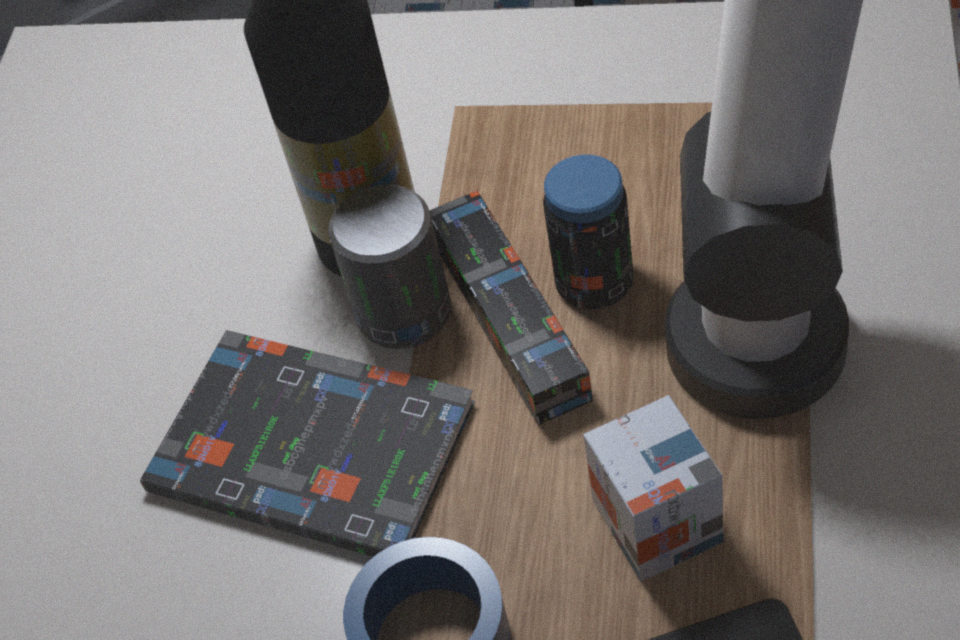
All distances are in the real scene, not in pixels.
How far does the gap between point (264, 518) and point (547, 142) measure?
0.405 meters

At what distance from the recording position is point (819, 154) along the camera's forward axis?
2.992ft

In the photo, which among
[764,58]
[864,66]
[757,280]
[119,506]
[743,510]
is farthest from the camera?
[864,66]

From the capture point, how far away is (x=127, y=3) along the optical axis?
2.749 m

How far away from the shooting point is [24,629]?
3.466 feet

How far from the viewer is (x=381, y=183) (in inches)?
44.62

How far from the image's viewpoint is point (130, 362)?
118.8cm

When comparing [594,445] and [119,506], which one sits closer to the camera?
[594,445]

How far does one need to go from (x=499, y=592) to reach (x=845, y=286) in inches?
14.53

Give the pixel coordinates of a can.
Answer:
(391, 265)

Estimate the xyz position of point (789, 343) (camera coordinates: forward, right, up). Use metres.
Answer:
(1.057, 0.214, -0.016)

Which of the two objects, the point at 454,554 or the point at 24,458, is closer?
the point at 454,554

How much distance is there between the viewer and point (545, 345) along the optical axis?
1.094m

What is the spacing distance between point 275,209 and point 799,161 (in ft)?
1.664

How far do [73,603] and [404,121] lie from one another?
0.492 m

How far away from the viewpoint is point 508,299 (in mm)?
1124

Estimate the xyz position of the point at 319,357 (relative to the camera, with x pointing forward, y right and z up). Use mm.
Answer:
(1144, -120, -28)

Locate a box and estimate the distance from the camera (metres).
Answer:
(655, 487), 0.955 metres

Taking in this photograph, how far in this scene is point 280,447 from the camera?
1.099m
